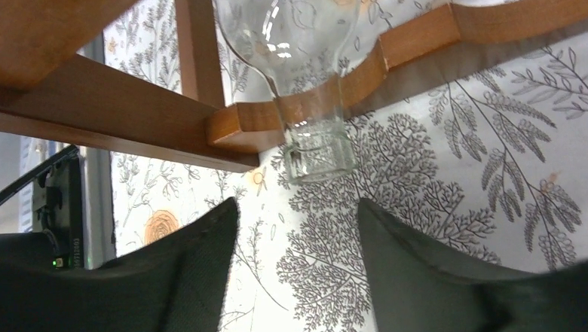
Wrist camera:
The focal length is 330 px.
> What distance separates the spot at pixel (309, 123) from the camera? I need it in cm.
13.6 centimetres
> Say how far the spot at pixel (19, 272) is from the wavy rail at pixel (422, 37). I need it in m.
0.121 metres
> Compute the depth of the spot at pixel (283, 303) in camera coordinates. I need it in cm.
17.5 centimetres
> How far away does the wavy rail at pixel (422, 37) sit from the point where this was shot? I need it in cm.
11.2 centimetres
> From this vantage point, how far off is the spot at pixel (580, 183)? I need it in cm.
11.7 centimetres
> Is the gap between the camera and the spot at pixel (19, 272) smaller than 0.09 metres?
yes
